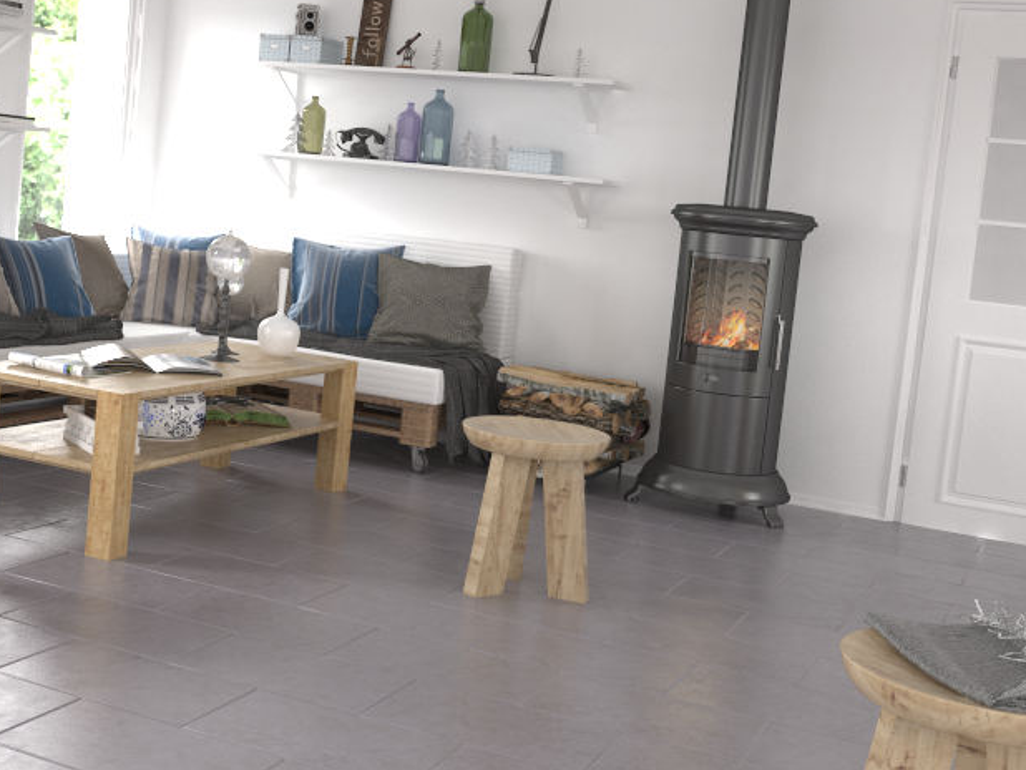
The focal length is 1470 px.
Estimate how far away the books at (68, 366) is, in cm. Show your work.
Endpoints: (8, 360), (128, 370)
Physical size ≈ 37.5 cm
Size in the image = √((128 - 8)² + (370 - 360)²) = 120 px
Distance from the camera = focal length · physical size / size in the image = 1470 · 37.5 / 120 = 459.4 cm
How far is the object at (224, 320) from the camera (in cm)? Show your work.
Endpoints: (225, 278), (225, 361)
Physical size ≈ 30.3 cm
Size in the image = 361 - 278 = 83 px
Distance from the camera = focal length · physical size / size in the image = 1470 · 30.3 / 83 = 536.6 cm
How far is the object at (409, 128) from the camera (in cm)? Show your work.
Endpoints: (409, 103), (406, 162)
Physical size ≈ 26.7 cm
Size in the image = √((409 - 406)² + (162 - 103)²) = 59 px
Distance from the camera = focal length · physical size / size in the image = 1470 · 26.7 / 59 = 665.2 cm
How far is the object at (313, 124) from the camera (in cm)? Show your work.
Endpoints: (314, 95), (310, 154)
Physical size ≈ 27.2 cm
Size in the image = √((314 - 310)² + (154 - 95)²) = 59 px
Distance from the camera = focal length · physical size / size in the image = 1470 · 27.2 / 59 = 677.7 cm
